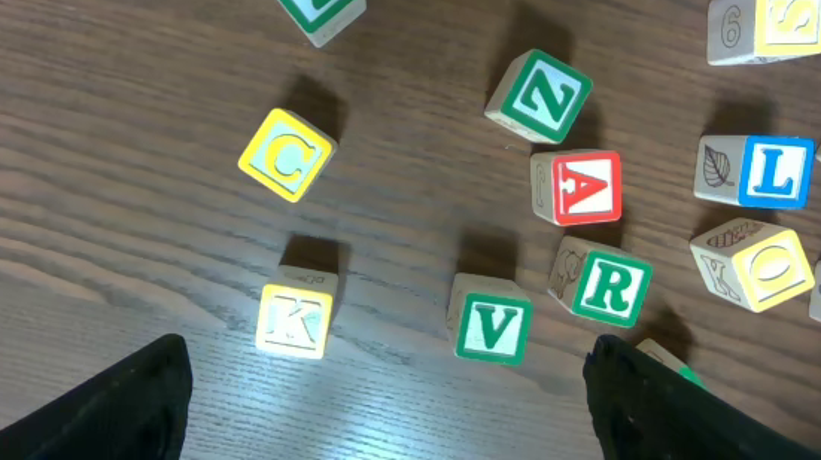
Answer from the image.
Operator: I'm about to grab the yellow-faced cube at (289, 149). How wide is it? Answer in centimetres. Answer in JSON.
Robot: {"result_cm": 3.0}
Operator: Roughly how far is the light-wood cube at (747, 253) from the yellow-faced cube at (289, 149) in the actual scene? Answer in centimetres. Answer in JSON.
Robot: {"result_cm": 20.1}
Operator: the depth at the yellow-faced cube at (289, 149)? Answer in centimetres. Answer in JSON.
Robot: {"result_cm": 19.9}
